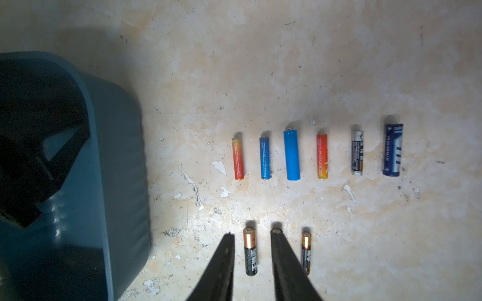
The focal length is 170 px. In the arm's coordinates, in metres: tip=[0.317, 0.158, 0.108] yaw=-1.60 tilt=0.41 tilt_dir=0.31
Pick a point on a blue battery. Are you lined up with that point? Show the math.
Blue battery: at (394, 130)
Spot straight below the gripper: (258, 188)
Offset right in the picture ≈ 0.127 m
Offset up in the picture ≈ 0.063 m
Picture right, in the arm's axes = (cos(yaw), sin(yaw)) = (cos(-1.60), sin(-1.60)) = (-0.029, -1.000)
Picture up, in the arm's axes = (-sin(yaw), cos(yaw)) = (1.000, -0.029)
Move = offset right × picture right + offset up × picture up = 0.127 × (-0.029, -1.000) + 0.063 × (1.000, -0.029) = (0.059, -0.129) m
Goal = tip + move = (0.317, 0.158) + (0.059, -0.129) = (0.376, 0.029) m
Length of the move = √(0.059² + (-0.129)²) = 0.142 m
Lined up (within 0.02 m)? 0.142 ≥ 0.02, so no
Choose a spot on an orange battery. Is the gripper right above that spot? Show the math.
Orange battery: at (236, 142)
Spot straight below the gripper: (258, 188)
Offset right in the picture ≈ -0.023 m
Offset up in the picture ≈ 0.049 m
Picture right, in the arm's axes = (cos(yaw), sin(yaw)) = (cos(-1.60), sin(-1.60)) = (-0.029, -1.000)
Picture up, in the arm's axes = (-sin(yaw), cos(yaw)) = (1.000, -0.029)
Move = offset right × picture right + offset up × picture up = -0.023 × (-0.029, -1.000) + 0.049 × (1.000, -0.029) = (0.050, 0.022) m
Goal = tip + move = (0.317, 0.158) + (0.050, 0.022) = (0.367, 0.180) m
Length of the move = √(0.050² + 0.022²) = 0.055 m
Lined up (within 0.02 m)? 0.055 ≥ 0.02, so no
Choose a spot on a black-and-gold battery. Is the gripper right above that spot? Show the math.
Black-and-gold battery: at (248, 232)
Spot straight below the gripper: (258, 188)
Offset right in the picture ≈ -0.010 m
Offset up in the picture ≈ -0.044 m
Picture right, in the arm's axes = (cos(yaw), sin(yaw)) = (cos(-1.60), sin(-1.60)) = (-0.029, -1.000)
Picture up, in the arm's axes = (-sin(yaw), cos(yaw)) = (1.000, -0.029)
Move = offset right × picture right + offset up × picture up = -0.010 × (-0.029, -1.000) + (-0.044) × (1.000, -0.029) = (-0.044, 0.011) m
Goal = tip + move = (0.317, 0.158) + (-0.044, 0.011) = (0.273, 0.169) m
Length of the move = √((-0.044)² + 0.011²) = 0.045 m
Lined up (within 0.02 m)? 0.045 ≥ 0.02, so no
